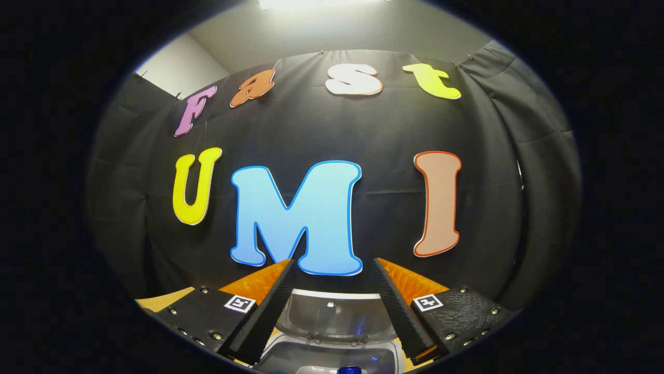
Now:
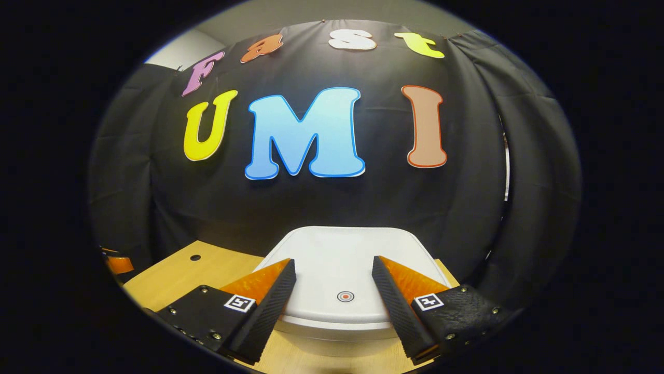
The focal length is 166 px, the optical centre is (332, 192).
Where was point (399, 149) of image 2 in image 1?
[404, 240]
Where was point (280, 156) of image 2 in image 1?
[266, 246]
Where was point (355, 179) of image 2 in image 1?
[351, 276]
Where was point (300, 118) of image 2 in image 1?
[287, 204]
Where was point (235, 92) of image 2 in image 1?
[220, 151]
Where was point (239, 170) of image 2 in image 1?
[225, 248]
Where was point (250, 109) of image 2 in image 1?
[232, 181]
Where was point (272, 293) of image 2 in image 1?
on the gripper
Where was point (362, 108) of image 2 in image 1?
[363, 193]
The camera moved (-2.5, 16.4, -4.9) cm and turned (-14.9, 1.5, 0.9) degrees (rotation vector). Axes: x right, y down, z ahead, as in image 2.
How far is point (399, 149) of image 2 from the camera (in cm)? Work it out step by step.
Match in image 1: (404, 240)
Lens distortion: too large to triangulate
Depth ≈ 40.7 cm
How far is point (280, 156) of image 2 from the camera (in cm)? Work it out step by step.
Match in image 1: (266, 246)
Lens distortion: too large to triangulate
Depth ≈ 42.7 cm
